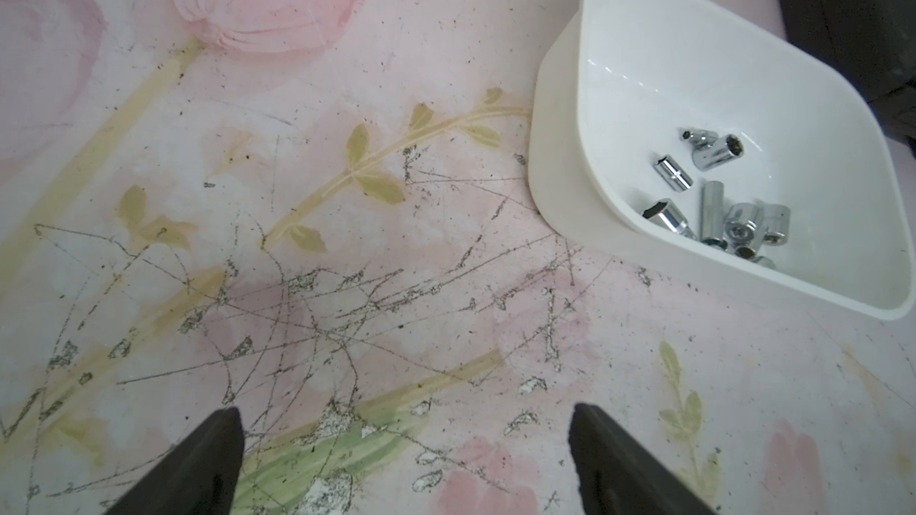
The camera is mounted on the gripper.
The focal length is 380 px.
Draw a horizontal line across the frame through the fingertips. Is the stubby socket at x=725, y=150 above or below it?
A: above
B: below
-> A
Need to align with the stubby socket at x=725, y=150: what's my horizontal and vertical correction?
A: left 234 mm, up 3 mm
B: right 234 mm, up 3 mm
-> B
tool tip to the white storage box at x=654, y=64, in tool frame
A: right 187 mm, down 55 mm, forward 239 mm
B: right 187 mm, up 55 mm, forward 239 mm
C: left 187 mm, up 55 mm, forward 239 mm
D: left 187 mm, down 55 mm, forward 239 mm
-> B
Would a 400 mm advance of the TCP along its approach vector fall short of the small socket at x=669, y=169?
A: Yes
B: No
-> B
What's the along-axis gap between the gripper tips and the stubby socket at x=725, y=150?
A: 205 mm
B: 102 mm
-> A
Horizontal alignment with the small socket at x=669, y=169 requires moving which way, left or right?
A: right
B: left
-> A
